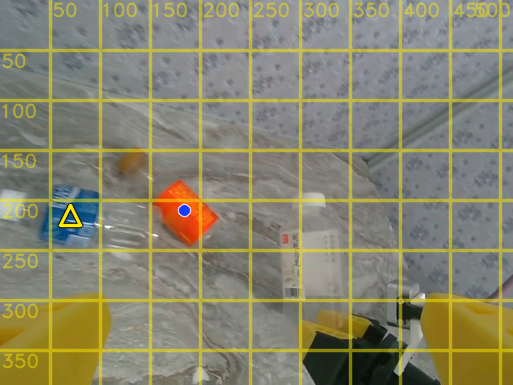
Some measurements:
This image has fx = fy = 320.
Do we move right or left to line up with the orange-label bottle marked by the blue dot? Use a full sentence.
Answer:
To line up with the orange-label bottle marked by the blue dot, the gripper must shift left.
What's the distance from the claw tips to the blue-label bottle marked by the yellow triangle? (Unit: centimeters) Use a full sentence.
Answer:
Measured at the fingertips, my distance to the blue-label bottle marked by the yellow triangle is 29.8 centimetres.
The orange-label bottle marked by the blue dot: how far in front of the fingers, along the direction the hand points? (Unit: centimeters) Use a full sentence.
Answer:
The fingertips would draw level with the orange-label bottle marked by the blue dot after a forward move of 29.3 centimetres.
